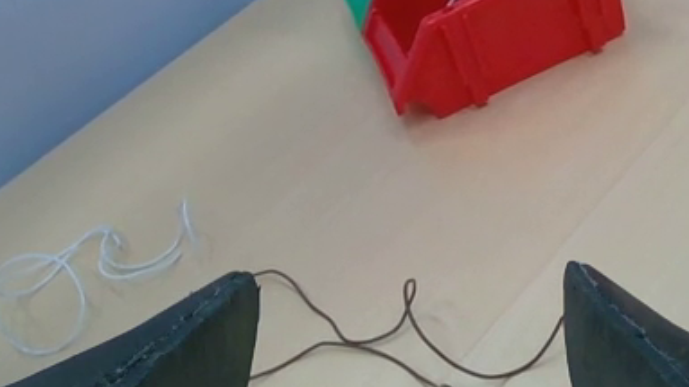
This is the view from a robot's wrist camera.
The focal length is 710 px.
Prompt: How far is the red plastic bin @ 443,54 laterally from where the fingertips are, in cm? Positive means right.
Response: +1.3

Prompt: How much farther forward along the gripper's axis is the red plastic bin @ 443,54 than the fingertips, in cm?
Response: 27.5

